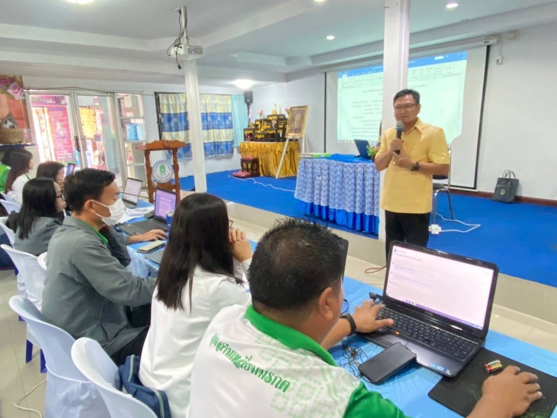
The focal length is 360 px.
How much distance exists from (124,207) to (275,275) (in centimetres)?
256

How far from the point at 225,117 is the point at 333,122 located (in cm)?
291

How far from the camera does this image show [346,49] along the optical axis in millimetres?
6285

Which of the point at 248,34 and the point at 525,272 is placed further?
the point at 248,34

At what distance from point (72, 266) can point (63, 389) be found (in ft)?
1.43

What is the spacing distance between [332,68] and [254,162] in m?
2.53

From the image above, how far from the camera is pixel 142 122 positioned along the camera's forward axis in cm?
750

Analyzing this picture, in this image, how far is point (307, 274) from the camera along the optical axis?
27.5 inches

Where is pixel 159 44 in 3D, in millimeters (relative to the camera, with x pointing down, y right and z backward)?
(-2343, -1695, -5074)

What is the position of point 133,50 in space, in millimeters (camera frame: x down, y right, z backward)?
(-2266, -2073, -5109)

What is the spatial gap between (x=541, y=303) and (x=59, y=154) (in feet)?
24.3

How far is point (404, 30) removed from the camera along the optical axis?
3.13m

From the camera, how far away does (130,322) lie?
6.03ft

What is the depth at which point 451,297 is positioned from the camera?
109 cm

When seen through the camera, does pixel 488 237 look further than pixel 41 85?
No

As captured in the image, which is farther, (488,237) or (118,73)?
(118,73)

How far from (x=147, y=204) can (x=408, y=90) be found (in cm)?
243

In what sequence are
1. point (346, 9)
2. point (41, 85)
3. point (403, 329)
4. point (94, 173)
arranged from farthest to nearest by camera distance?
point (41, 85), point (346, 9), point (94, 173), point (403, 329)

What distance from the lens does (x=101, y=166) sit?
7176 millimetres

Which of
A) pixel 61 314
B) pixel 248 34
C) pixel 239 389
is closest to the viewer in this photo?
pixel 239 389

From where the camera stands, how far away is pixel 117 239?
187 centimetres

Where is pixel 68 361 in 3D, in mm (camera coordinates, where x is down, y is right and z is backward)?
(520, -717, -1219)

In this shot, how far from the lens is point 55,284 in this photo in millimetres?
1388
